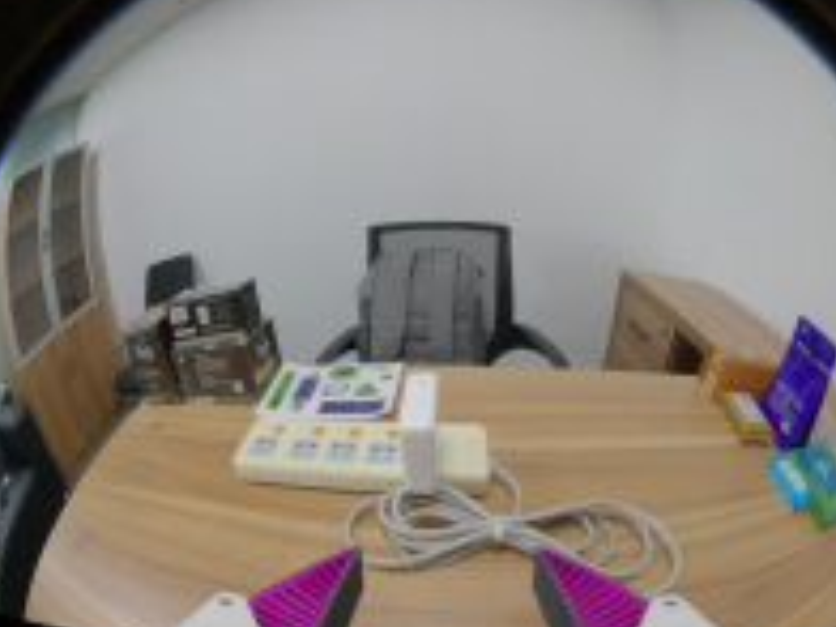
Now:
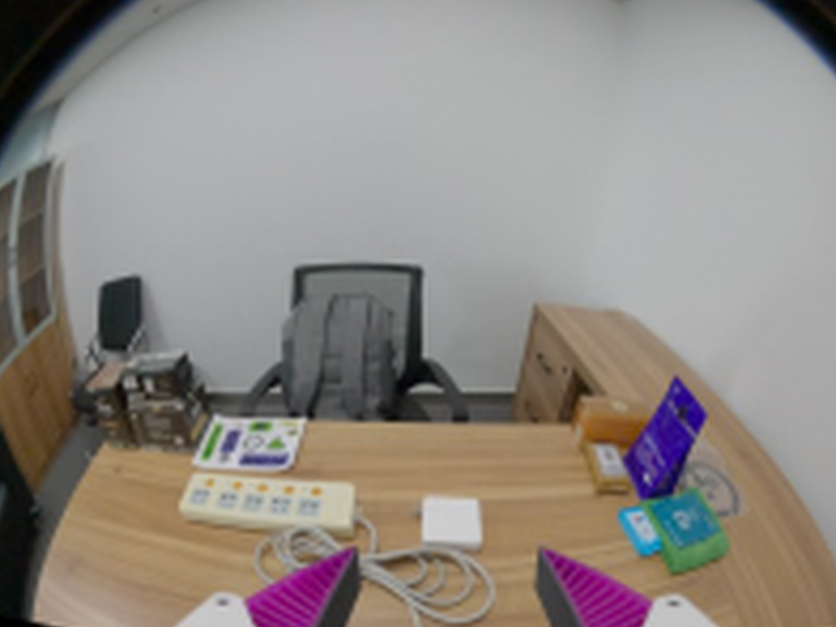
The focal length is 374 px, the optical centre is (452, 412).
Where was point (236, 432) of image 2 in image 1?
[312, 380]
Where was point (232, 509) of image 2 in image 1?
[311, 461]
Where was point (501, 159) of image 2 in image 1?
[571, 128]
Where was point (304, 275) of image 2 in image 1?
[381, 233]
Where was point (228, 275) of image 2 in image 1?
[289, 248]
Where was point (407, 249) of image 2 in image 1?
[482, 218]
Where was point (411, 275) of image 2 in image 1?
[497, 233]
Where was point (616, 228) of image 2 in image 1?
[689, 198]
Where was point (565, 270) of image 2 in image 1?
[642, 242]
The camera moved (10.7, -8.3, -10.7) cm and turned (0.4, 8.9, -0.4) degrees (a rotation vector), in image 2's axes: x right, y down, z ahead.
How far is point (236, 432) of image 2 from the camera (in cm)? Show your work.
In image 1: (312, 380)
Lens distortion: too large to triangulate
Depth ≈ 59.8 cm
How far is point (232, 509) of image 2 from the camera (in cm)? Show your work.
In image 1: (311, 461)
Lens distortion: too large to triangulate
Depth ≈ 42.8 cm
